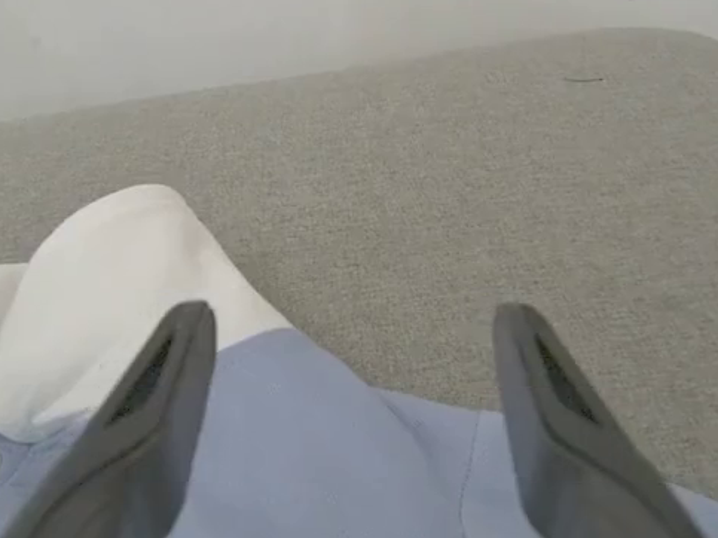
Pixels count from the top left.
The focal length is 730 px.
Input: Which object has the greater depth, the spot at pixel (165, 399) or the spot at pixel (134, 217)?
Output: The spot at pixel (134, 217).
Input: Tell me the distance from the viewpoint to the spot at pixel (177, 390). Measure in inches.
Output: 3.6 inches.
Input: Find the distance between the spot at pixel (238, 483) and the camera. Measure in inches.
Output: 8.0 inches.
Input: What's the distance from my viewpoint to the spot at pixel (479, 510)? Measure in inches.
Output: 8.2 inches.
